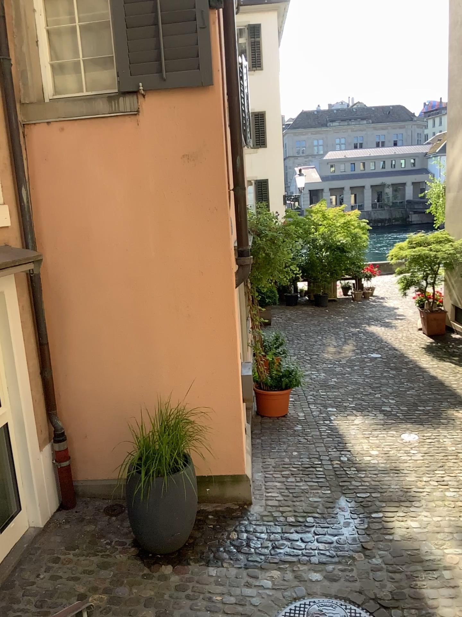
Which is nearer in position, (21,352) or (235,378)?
(21,352)

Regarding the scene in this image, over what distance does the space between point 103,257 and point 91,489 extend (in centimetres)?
210

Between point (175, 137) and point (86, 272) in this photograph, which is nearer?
point (175, 137)

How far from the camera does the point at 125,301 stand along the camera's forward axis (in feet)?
14.3

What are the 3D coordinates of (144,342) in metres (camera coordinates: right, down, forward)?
(-0.76, 0.31, 4.41)

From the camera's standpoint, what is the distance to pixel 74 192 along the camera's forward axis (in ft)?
13.9

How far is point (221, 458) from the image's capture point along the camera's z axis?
4.59 metres

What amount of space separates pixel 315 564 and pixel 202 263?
2.45m

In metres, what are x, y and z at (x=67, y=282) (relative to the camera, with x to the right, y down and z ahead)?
(-1.41, -0.21, 4.37)

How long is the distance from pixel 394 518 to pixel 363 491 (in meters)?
0.44

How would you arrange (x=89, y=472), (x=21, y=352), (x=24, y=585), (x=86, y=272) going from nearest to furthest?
1. (x=24, y=585)
2. (x=21, y=352)
3. (x=86, y=272)
4. (x=89, y=472)

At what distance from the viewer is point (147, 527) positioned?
3789mm

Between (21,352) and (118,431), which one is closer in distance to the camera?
(21,352)

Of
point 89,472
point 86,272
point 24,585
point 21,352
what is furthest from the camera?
point 89,472

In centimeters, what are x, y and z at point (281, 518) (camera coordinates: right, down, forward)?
(42, 179, 432)

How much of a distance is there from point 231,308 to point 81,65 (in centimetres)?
238

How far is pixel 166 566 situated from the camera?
12.3 feet

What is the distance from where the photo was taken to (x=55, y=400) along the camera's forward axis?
15.0 ft

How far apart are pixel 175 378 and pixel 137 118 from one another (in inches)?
85.5

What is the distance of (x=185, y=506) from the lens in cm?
384

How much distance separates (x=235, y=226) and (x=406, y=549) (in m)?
2.85

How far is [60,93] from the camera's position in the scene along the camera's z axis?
432 cm

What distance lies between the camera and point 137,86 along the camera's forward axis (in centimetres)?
396
